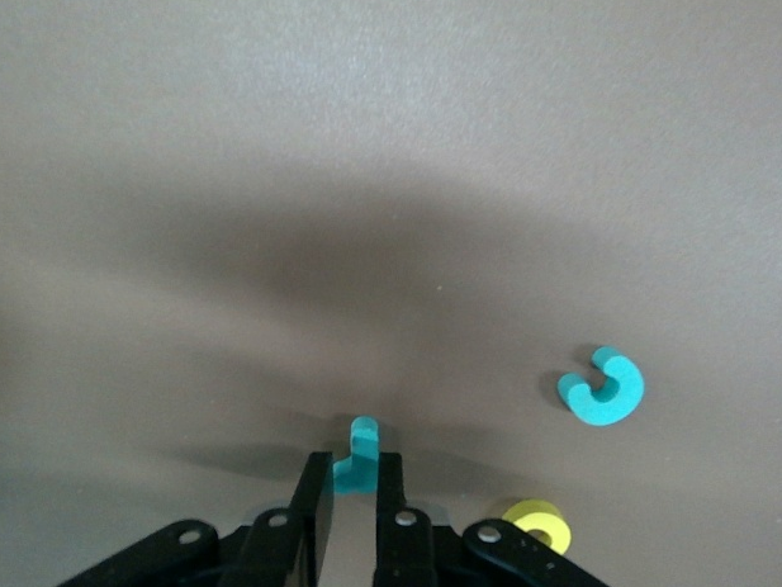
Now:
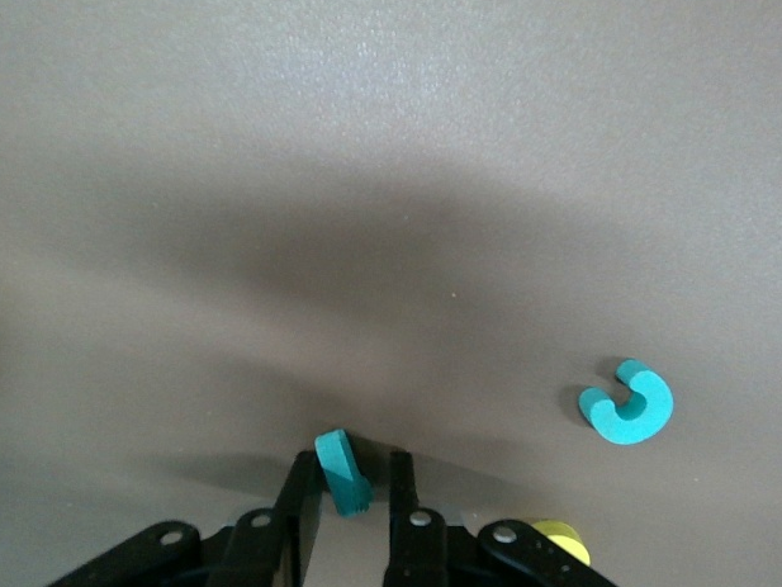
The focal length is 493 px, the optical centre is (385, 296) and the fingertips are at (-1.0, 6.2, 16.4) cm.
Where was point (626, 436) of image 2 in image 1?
[602, 418]
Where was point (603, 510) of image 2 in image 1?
[582, 488]
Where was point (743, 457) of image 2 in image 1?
[710, 436]
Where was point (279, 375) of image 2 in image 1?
[279, 367]
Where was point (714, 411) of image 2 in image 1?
[682, 393]
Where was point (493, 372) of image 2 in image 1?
[477, 360]
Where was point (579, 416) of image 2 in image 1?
[558, 400]
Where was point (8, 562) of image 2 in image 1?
[22, 551]
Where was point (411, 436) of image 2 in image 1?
[401, 423]
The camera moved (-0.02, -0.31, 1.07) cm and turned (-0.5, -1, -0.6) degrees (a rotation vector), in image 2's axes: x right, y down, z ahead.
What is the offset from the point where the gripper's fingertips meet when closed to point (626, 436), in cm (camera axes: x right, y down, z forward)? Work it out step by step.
Match in image 1: (602, 418)
Lens distortion: small
With the camera's turn undone = (602, 418) rotated by (0.5, 1, 0.6) degrees = (611, 417)
Shift in y = 417 - 436 = -19 px
Pixels from centre = 417 - 296 = 121 px
Depth = (focal length · move down - pixels from centre · move ahead) / shift = (493 · (-0.31) - 121 · 1.07) / (-19) = (-152.83 - 129.47) / (-19) = -282.3 / (-19) = 14.9 cm
Right of the camera = (x - centre x) · depth / focal length = (626 - 385) · 14.9 / 493 = 7.3 cm
Down from the camera = (y - centre y) · depth / focal length = (436 - 296) · 14.9 / 493 = 4.2 cm
Offset = (right, down, depth) - fingertips = (7.3, 4.2, 14.9) - (-1.0, 6.2, 16.4) = (8.3, -2.0, -1.5) cm
Between the fingers? no
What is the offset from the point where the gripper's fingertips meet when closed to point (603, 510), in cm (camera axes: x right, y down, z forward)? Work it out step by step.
Match in image 1: (582, 488)
Lens distortion: small
With the camera's turn undone = (582, 488) rotated by (0.5, 1, 0.6) degrees = (589, 487)
Shift in y = 487 - 510 = -23 px
Pixels from centre = 487 - 296 = 191 px
Depth = (focal length · move down - pixels from centre · move ahead) / shift = (493 · (-0.31) - 191 · 1.07) / (-23) = (-152.83 - 204.37) / (-23) = -357.2 / (-23) = 15.5 cm
Right of the camera ≈ 7.0 cm
Down from the camera ≈ 6.8 cm
Offset = (right, down, depth) - fingertips = (7.0, 6.8, 15.5) - (-1.0, 6.2, 16.4) = (8.0, 0.6, -0.9) cm
Between the fingers? no
